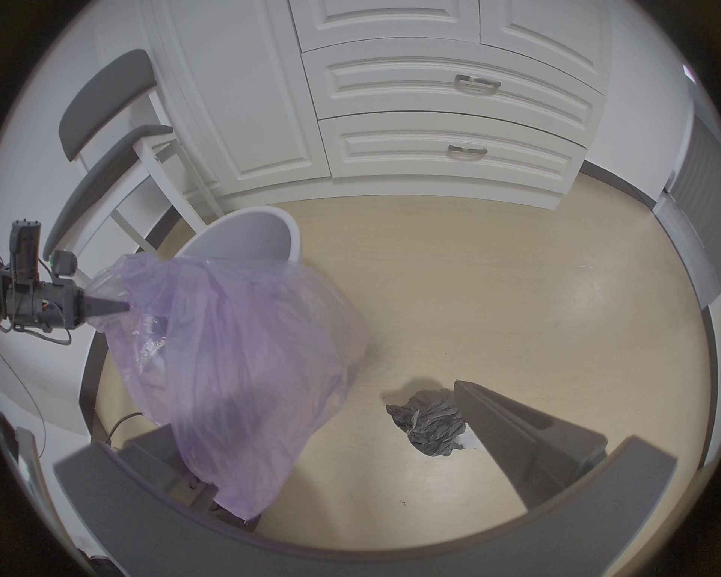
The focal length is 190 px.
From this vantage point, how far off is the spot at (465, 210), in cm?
52.8 centimetres.
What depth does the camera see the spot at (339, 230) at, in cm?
Somewhere near 54.3 centimetres.
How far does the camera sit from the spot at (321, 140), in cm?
About 46.1 centimetres from the camera.
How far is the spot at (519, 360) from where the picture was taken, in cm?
Depth: 29.6 centimetres.
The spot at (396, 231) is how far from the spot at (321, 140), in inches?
~13.3 inches
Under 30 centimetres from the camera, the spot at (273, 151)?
No.
